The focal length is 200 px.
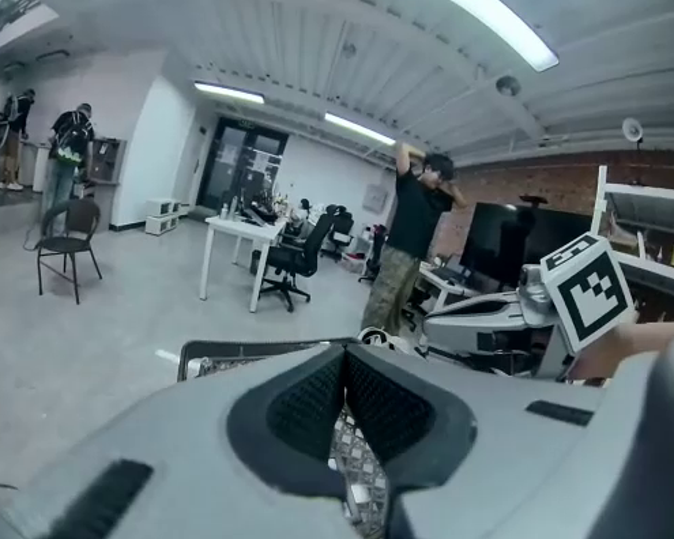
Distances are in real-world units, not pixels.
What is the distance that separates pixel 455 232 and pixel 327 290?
211.0 cm

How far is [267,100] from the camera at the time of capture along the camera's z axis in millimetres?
3035

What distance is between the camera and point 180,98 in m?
2.332

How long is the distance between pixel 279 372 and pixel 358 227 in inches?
194.67

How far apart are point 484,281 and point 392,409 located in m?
2.651

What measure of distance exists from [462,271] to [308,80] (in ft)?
11.278

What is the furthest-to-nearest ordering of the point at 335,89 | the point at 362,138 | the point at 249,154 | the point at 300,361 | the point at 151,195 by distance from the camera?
the point at 249,154
the point at 362,138
the point at 151,195
the point at 335,89
the point at 300,361

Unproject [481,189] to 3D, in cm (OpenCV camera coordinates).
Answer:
(206.8, -109.3, 243.0)

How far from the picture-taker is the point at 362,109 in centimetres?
279.2

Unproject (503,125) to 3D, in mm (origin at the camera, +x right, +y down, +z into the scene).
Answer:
(2117, -1756, 1782)

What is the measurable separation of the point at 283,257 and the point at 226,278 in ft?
2.762

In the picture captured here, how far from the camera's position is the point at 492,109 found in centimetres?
160.8

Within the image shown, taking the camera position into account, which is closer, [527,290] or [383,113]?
[527,290]

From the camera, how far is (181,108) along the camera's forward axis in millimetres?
2498

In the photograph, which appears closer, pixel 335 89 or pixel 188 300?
pixel 188 300

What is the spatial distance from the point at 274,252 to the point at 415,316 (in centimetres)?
218.0

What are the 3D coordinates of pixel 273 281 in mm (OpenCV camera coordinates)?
(-747, 143, 2365)

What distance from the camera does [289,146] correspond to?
14.034 feet

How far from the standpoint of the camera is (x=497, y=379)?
0.061m

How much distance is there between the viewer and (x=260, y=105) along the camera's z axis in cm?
320.0

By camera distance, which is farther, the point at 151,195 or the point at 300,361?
the point at 151,195

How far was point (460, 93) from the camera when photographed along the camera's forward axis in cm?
160.3

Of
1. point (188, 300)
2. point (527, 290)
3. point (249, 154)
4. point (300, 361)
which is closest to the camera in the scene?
point (300, 361)
